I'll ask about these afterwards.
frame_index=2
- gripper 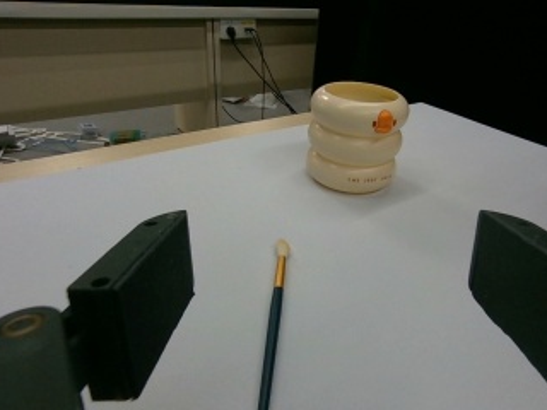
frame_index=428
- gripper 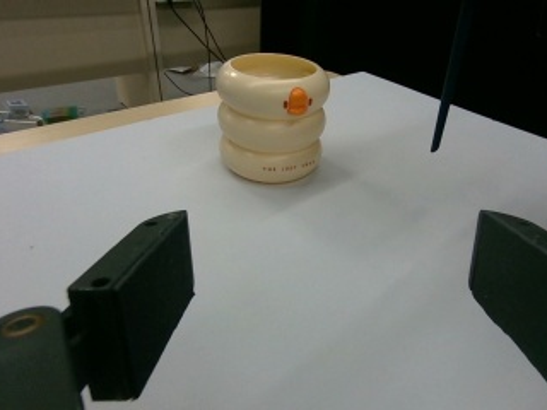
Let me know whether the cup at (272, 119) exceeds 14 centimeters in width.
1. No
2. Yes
1.
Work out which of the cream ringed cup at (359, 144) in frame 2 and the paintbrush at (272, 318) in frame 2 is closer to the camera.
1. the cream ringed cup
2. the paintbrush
2.
